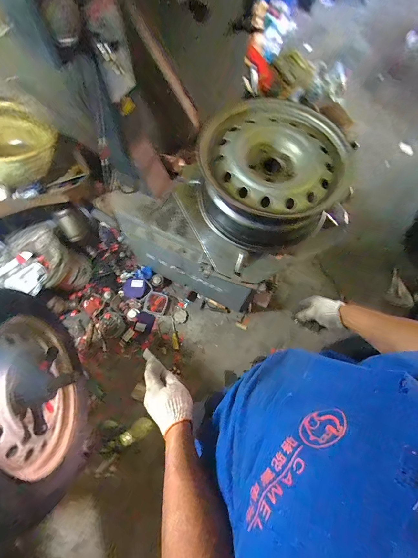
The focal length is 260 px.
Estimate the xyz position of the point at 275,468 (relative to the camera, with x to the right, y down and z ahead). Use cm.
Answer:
(5.3, 15.2, 20.6)

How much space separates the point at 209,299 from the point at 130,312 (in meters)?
0.437

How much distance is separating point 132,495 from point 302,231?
141.2cm

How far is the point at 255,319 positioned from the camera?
144.5 cm

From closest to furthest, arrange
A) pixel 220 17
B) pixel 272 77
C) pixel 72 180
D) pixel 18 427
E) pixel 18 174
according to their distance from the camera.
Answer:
pixel 18 427, pixel 220 17, pixel 18 174, pixel 72 180, pixel 272 77

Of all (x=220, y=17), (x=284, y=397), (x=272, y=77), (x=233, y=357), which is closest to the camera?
(x=284, y=397)

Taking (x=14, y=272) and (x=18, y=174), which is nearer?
(x=18, y=174)

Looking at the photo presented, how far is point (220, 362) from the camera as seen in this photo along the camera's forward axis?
55.03 inches

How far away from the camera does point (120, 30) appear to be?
686 mm

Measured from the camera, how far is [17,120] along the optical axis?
1101 mm

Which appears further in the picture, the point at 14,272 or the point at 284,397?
the point at 14,272

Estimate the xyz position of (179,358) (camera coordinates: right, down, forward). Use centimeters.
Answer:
(-16.3, 43.2, 140.3)

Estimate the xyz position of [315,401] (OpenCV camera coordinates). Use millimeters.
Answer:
(136, 156, 329)

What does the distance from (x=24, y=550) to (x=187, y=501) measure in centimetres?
126.1

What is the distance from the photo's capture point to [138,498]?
1.229 metres

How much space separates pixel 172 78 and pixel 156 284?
0.958 metres

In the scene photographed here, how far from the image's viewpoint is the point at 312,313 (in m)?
0.670

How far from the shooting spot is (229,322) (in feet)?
4.788

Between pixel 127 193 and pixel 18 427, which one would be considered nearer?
pixel 18 427

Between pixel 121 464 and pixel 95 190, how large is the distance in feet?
4.361

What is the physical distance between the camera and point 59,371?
87.7cm

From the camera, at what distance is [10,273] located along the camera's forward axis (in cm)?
120.9

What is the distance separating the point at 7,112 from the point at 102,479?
1668mm
